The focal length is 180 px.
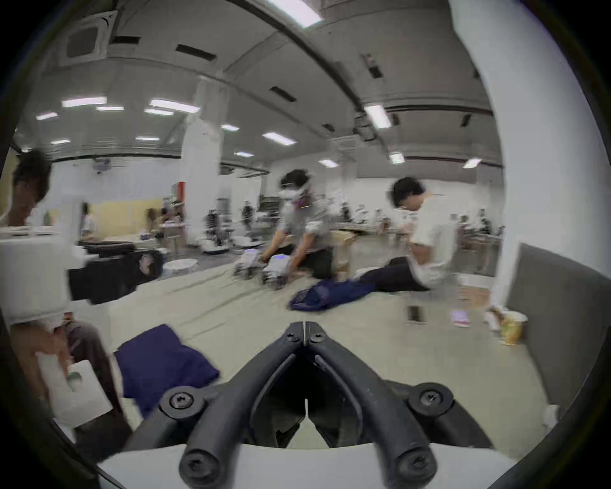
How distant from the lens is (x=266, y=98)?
5319 mm

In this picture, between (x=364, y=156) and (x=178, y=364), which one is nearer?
(x=178, y=364)

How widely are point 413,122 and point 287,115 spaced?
17.427 ft

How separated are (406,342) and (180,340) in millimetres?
791

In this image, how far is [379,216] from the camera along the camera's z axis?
26.701 feet

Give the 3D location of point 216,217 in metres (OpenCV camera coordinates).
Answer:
(-1.979, -0.617, 3.682)

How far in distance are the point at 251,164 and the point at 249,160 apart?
0.308 meters

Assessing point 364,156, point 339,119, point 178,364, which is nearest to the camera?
point 178,364

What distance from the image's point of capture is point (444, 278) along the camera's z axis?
933 millimetres

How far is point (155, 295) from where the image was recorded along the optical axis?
0.737m

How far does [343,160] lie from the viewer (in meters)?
8.601

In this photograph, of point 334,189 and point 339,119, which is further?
point 334,189

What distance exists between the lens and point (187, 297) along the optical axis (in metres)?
0.779

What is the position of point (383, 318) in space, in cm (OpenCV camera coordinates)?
(33.1, 31.3, 68.5)

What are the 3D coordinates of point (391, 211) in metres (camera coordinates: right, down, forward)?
(4.040, -1.584, 7.777)

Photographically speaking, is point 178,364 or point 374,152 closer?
point 178,364

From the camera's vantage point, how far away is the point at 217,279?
1.058 meters

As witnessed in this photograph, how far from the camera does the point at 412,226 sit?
3.198 feet

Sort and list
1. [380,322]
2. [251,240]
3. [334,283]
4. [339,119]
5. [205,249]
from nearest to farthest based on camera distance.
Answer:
[380,322], [334,283], [205,249], [251,240], [339,119]

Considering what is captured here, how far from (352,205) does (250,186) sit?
5.261 m

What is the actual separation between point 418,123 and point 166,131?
10811 millimetres

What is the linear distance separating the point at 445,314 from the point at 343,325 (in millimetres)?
519

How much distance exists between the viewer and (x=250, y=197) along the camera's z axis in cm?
552.6
